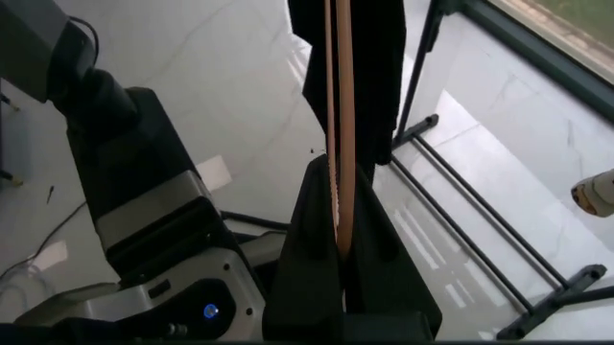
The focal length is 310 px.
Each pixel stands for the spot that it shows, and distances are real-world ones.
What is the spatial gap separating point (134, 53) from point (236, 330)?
1.72 meters

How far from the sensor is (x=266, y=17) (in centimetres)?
167.2

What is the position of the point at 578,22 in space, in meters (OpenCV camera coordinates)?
(1.068, -0.590, 1.185)

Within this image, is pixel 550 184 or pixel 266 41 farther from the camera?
pixel 266 41

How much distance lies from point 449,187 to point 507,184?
204 mm

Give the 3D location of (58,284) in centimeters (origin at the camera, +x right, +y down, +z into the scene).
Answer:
(-85.0, 38.2, 106.4)

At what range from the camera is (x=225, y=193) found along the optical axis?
3.936 feet

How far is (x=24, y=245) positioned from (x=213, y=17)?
1380 mm

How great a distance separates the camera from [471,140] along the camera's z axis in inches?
47.27

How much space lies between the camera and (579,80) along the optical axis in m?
1.22

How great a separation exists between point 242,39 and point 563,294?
166.2cm

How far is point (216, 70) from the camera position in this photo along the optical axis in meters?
1.51

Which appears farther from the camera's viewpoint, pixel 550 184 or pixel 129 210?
pixel 550 184

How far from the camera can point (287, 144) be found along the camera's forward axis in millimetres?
1276

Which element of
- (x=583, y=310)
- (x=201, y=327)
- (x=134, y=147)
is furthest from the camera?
(x=583, y=310)

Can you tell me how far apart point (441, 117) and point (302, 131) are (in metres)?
0.57

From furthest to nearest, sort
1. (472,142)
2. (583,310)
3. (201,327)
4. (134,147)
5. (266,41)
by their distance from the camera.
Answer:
1. (266,41)
2. (472,142)
3. (583,310)
4. (134,147)
5. (201,327)

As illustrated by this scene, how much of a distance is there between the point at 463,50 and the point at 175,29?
1.49 meters

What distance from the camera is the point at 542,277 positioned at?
3.095ft

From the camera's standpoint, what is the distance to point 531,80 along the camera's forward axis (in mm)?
1304

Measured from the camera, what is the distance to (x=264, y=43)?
1.58m

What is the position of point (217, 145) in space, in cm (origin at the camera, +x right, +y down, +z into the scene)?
(-36.3, -12.1, 130.8)

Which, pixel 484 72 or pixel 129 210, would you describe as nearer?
pixel 129 210
